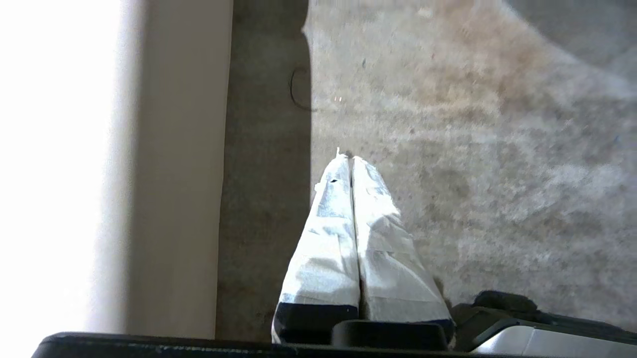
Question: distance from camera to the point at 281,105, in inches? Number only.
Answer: 24.7

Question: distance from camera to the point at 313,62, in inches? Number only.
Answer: 25.1

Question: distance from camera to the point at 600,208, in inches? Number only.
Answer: 24.4

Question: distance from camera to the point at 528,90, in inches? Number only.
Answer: 25.3

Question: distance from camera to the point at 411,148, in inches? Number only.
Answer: 24.5

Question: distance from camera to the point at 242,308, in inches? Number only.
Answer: 23.0

